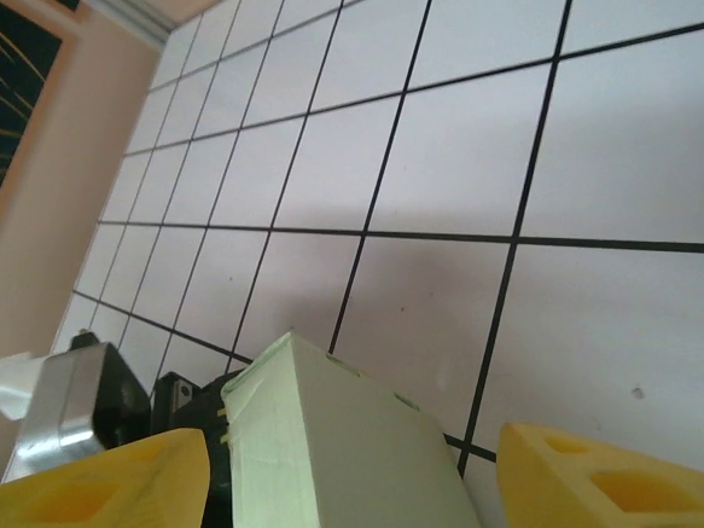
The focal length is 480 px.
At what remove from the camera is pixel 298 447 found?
0.463ft

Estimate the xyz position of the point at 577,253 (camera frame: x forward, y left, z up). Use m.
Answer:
(0.212, -0.100, 0.005)

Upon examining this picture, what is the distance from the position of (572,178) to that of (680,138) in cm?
4.3

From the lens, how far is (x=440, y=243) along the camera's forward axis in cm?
26.3

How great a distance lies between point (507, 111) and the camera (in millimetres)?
261

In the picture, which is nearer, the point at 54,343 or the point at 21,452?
the point at 21,452

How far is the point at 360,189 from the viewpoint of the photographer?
0.32 meters

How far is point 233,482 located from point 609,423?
0.464 ft

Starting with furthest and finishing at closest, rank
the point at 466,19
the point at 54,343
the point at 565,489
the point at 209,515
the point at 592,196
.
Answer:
the point at 54,343, the point at 466,19, the point at 592,196, the point at 209,515, the point at 565,489

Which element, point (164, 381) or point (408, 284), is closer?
point (164, 381)

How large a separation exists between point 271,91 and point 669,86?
0.33 metres

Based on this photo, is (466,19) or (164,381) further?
(466,19)

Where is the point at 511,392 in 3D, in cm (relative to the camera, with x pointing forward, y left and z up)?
(21.1, -7.1, -5.7)

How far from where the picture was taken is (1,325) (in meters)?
0.63

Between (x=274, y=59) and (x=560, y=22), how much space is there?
28.1cm

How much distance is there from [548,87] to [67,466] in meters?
0.26

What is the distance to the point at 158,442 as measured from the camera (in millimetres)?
81

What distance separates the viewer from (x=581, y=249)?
0.21 metres

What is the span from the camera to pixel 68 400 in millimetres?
149

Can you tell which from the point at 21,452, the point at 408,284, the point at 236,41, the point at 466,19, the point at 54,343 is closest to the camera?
the point at 21,452

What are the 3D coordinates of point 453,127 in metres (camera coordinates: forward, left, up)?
(0.283, -0.059, 0.080)

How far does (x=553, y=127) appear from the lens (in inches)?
9.43

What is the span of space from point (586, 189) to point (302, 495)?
17.9 cm
